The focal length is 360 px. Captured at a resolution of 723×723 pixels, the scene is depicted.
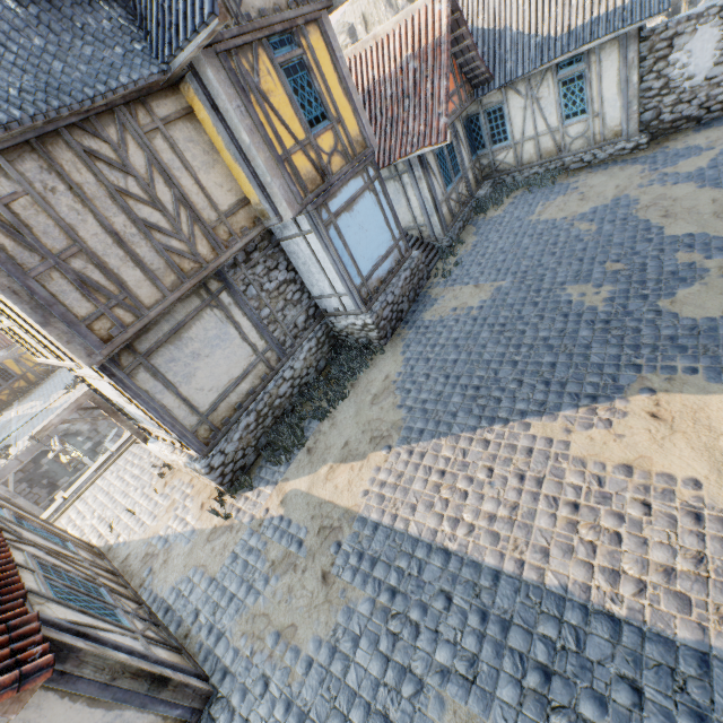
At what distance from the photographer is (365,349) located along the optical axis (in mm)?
10008

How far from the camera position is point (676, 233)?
26.7 feet

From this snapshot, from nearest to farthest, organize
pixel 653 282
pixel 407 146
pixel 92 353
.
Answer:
pixel 92 353 → pixel 653 282 → pixel 407 146

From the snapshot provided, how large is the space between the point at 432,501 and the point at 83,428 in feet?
62.2

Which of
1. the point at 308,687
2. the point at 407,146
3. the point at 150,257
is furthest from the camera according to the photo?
the point at 407,146

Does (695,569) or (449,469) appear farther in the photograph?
(449,469)

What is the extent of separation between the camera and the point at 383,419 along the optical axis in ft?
25.7

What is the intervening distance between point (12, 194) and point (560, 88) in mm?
14731

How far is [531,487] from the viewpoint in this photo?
17.8 feet

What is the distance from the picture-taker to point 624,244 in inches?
340

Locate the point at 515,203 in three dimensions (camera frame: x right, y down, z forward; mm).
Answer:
(5512, -5633, 12922)

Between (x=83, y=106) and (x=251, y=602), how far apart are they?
807cm

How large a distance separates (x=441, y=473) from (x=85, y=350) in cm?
619

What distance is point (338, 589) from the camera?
557 centimetres

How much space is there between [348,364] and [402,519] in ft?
15.0

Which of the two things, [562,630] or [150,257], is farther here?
[150,257]

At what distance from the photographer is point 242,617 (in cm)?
592

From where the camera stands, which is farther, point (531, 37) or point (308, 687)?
point (531, 37)

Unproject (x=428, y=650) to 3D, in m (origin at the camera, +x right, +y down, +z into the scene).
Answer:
(0.84, 3.61, 4.52)

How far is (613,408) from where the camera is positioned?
5773mm

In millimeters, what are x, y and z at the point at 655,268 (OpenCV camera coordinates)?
(6207, -1966, 7625)

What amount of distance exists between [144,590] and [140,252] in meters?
6.58

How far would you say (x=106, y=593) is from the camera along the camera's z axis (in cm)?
612
